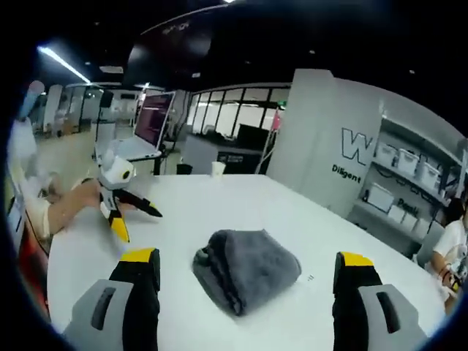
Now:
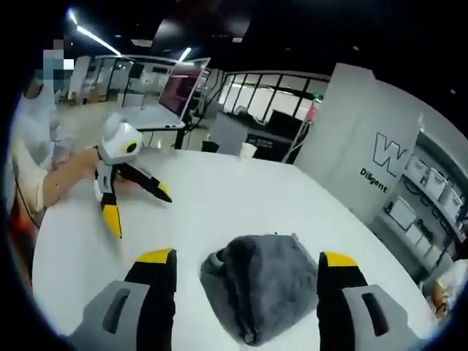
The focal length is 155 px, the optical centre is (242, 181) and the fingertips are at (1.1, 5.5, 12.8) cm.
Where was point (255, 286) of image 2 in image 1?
[232, 264]
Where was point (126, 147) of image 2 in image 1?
[122, 174]
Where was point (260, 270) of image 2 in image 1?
[233, 252]
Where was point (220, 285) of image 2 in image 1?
[209, 272]
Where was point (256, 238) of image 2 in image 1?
[229, 231]
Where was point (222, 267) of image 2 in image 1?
[208, 257]
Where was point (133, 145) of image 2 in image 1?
[127, 173]
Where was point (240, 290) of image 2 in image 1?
[224, 271]
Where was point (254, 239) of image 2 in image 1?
[227, 231]
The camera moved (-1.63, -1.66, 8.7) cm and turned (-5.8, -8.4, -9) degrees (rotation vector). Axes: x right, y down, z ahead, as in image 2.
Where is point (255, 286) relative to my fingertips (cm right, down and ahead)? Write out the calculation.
Same point in image 1: (232, 264)
Lens distortion: too large to triangulate
Depth ≈ 15.6 cm
Right of the camera ≈ 1.6 cm
Down from the camera ≈ 12.6 cm
Offset = (right, down, depth) - fingertips = (1.6, 12.6, 15.6) - (1.1, 5.5, 12.8) = (0.5, 7.1, 2.8) cm
Between the fingers? no
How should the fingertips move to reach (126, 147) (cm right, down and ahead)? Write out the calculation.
Same point in image 1: (122, 174)
Lens distortion: too large to triangulate
Depth ≈ 21.1 cm
Right of the camera ≈ -20.2 cm
Down from the camera ≈ -6.1 cm
Offset = (right, down, depth) - fingertips = (-20.2, -6.1, 21.1) - (1.1, 5.5, 12.8) = (-21.3, -11.6, 8.3) cm
Between the fingers? no
